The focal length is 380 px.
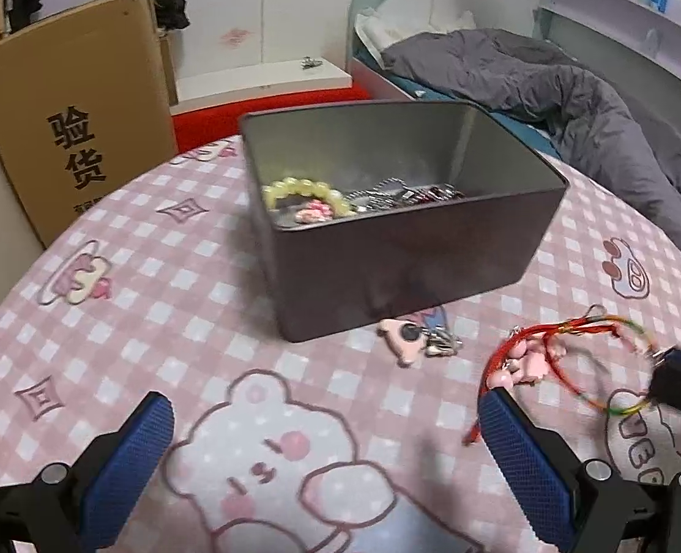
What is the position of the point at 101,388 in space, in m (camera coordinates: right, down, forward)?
(-0.110, 0.051, 0.143)

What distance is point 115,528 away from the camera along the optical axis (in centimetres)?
6.1

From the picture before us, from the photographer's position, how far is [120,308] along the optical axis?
0.174 m

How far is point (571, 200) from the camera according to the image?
0.870 feet

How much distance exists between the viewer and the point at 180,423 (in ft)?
0.454

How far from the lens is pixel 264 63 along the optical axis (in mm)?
1384

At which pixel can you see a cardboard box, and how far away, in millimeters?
(79, 105), 634 millimeters

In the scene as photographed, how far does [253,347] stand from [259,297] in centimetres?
2.9

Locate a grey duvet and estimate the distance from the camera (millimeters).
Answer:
[600,111], 776 millimeters

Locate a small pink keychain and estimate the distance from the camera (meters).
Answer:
[410, 337], 0.168 meters

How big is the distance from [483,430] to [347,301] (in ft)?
0.255

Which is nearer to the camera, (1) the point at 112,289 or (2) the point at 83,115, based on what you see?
(1) the point at 112,289

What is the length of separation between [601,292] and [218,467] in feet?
0.780

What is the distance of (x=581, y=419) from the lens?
0.147 meters

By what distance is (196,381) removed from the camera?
15.2 centimetres

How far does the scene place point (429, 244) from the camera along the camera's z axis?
0.149m

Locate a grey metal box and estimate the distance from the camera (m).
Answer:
(404, 215), 0.132 m

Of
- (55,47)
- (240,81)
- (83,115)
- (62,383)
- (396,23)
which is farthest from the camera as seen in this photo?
(396,23)

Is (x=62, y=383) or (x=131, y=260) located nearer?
(x=62, y=383)

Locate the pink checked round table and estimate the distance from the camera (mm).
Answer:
(141, 289), 183 mm

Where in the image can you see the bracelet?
(563,362)

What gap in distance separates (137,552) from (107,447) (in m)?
0.071

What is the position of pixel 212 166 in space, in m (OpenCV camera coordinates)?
(-0.094, -0.082, 0.260)
